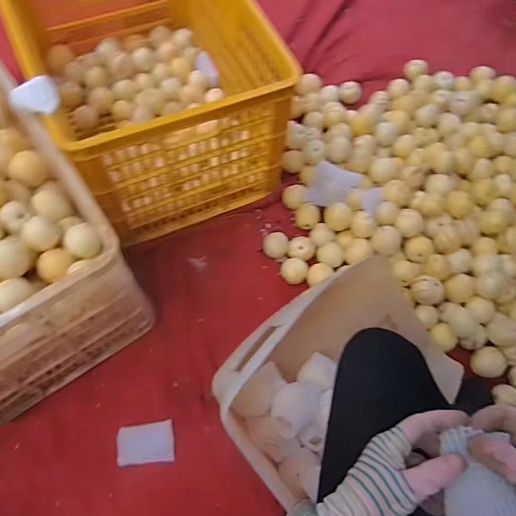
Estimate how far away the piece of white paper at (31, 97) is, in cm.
65.4
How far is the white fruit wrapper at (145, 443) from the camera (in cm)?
78.9
